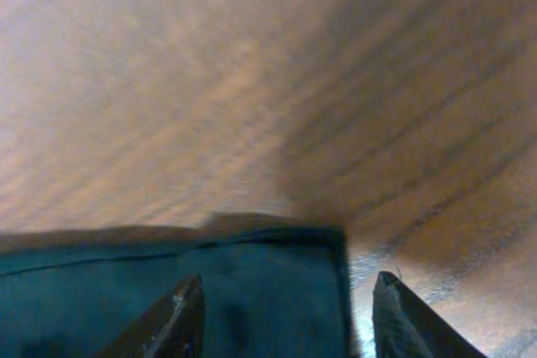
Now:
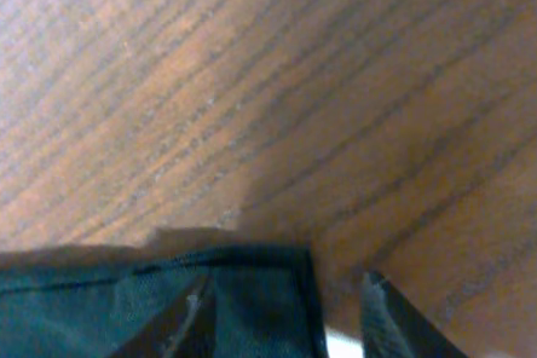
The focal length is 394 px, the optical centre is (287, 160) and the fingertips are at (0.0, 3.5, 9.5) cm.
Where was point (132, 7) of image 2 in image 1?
[200, 31]
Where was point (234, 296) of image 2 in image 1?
[279, 267]
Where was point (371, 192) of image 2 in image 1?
[394, 188]
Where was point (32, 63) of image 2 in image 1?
[107, 72]
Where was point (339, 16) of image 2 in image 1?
[374, 49]
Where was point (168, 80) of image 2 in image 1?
[229, 92]
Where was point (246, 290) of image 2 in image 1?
[289, 263]
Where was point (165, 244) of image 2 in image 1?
[220, 226]
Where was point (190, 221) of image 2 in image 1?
[242, 208]
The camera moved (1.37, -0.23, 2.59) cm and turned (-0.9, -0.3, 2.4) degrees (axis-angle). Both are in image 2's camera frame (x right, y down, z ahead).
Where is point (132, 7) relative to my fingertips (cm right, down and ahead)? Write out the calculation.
Match in image 1: (200, 31)
Lens distortion: small
Without the rotation = (200, 31) rotated by (0.9, 0.3, -2.4) degrees = (196, 28)
Shift in x = 196 − 132 = 64 px
Pixels from centre = 196 − 287 = -91 px
Depth = (focal length × move right − pixels from centre × move ahead) / shift = (394 × 1.37 − (-91) × 2.59) / 64 = (539.78 − (-235.69)) / 64 = 775.47 / 64 = 12.1 cm
Right of the camera = (x − centre x) × depth / focal length = (132 − 287) × 12.1 / 394 = -4.8 cm
Down from the camera = (y − centre y) × depth / focal length = (7 − 160) × 12.1 / 394 = -4.7 cm
From the fingertips = (right, down, depth) − fingertips = (-4.8, -4.7, 12.1) − (0.0, 3.5, 9.5) = (-4.8, -8.2, 2.6) cm
Between the fingers? no
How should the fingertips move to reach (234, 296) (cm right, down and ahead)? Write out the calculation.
Match in image 1: (279, 267)
Lens distortion: small
Without the rotation = (279, 267) rotated by (0.9, 0.3, -2.4) degrees = (285, 261)
Shift in x = 285 − 234 = 51 px
Pixels from centre = 285 − 287 = -2 px
Depth = (focal length × move right − pixels from centre × move ahead) / shift = (394 × 1.37 − (-2) × 2.59) / 51 = (539.78 − (-5.18)) / 51 = 544.96 / 51 = 10.7 cm
Right of the camera = (x − centre x) × depth / focal length = (234 − 287) × 10.7 / 394 = -1.4 cm
Down from the camera = (y − centre y) × depth / focal length = (296 − 160) × 10.7 / 394 = 3.7 cm
From the fingertips = (right, down, depth) − fingertips = (-1.4, 3.7, 10.7) − (0.0, 3.5, 9.5) = (-1.4, 0.2, 1.2) cm
Between the fingers? maybe
